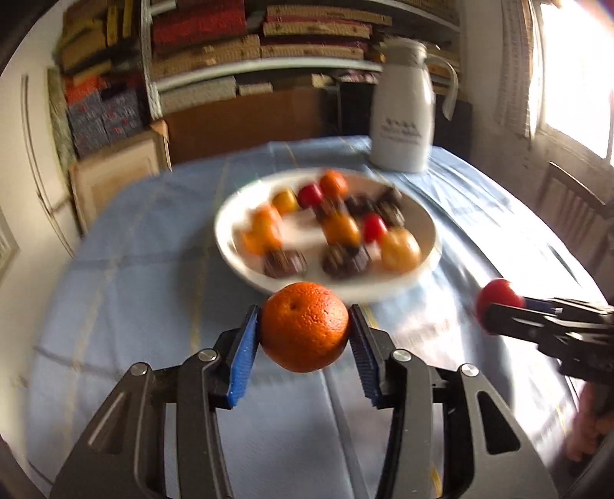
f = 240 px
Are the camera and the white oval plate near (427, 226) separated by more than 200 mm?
yes
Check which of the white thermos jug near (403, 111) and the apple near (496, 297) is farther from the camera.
the white thermos jug
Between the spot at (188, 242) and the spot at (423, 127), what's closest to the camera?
the spot at (188, 242)
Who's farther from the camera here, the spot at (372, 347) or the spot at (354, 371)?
the spot at (354, 371)
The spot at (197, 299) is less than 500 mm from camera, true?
yes
